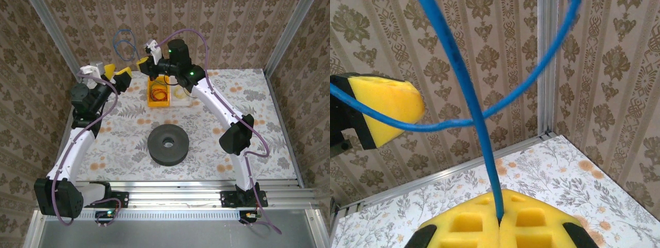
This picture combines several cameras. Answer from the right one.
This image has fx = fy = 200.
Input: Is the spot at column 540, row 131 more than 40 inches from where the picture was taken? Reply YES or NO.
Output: NO
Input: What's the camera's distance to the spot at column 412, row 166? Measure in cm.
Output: Somewhere near 65.1 centimeters.
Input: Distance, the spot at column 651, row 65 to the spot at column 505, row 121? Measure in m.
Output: Approximately 0.433 meters.
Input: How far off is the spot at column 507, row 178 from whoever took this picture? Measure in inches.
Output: It's roughly 22.7 inches from the lens.
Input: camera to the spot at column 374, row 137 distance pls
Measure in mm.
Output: Approximately 159 millimeters.
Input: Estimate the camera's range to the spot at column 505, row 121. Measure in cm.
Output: The spot at column 505, row 121 sits about 69.6 centimeters away.
